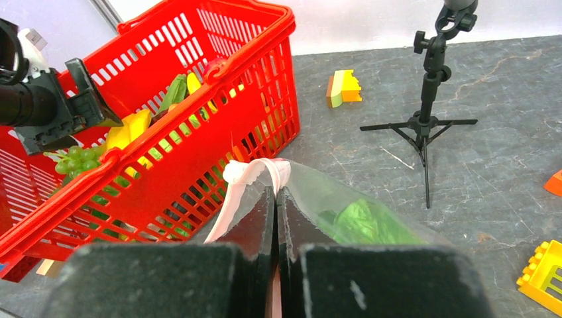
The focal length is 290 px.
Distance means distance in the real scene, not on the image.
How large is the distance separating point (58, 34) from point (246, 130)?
637 mm

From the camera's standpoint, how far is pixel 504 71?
52.8 cm

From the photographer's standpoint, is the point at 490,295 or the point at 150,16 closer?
the point at 490,295

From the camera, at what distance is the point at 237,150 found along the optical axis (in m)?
0.453

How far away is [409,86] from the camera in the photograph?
0.569 m

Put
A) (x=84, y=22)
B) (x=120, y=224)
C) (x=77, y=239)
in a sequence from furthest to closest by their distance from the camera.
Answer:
1. (x=84, y=22)
2. (x=120, y=224)
3. (x=77, y=239)

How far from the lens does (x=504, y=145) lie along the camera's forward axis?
442mm

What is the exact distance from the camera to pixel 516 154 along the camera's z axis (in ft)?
1.409

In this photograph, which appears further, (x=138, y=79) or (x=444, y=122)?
(x=138, y=79)

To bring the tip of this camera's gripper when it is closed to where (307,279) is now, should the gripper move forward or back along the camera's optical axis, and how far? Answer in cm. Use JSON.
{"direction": "back", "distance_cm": 11.8}

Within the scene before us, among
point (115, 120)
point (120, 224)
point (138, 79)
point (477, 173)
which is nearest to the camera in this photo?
point (120, 224)

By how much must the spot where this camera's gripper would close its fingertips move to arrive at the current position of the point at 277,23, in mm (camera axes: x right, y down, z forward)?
(-1, -193, 220)

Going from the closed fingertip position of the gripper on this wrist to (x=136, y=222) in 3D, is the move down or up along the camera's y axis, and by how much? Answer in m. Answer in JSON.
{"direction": "down", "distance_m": 0.066}

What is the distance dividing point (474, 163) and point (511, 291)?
7.25 inches

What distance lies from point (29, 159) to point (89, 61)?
0.647 feet

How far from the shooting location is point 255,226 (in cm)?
9.2

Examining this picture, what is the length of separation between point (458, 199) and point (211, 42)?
1.788ft

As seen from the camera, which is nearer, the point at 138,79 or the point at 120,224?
the point at 120,224

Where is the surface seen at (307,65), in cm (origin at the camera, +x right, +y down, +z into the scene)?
(6.8, -23.2, 70.1)

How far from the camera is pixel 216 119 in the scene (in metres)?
0.386

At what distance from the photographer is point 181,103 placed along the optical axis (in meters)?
0.332

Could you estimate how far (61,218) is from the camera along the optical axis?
29.1cm

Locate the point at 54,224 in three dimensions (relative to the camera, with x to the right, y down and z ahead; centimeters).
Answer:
(-22.9, 6.6, 28.8)

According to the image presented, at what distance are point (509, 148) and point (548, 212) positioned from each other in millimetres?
108

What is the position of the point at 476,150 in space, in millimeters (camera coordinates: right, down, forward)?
(312, -16, 451)

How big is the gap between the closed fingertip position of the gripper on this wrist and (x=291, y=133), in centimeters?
40.4

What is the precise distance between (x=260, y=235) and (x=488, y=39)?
2.367ft
